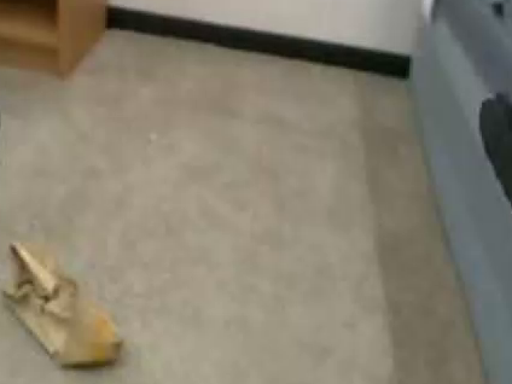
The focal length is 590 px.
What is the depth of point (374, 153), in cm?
120.4
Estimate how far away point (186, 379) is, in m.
0.72
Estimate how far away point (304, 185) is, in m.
1.09
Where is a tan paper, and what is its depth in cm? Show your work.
Pixel: (57, 312)
Edges: (14, 269), (108, 365)
Size in pixels = √((108 - 14)² + (365 - 269)²) = 134 px
True size ≈ 16.0 cm
Distance = focal length · true size / size in pixels = 590 · 16.0 / 134 = 70.4 cm
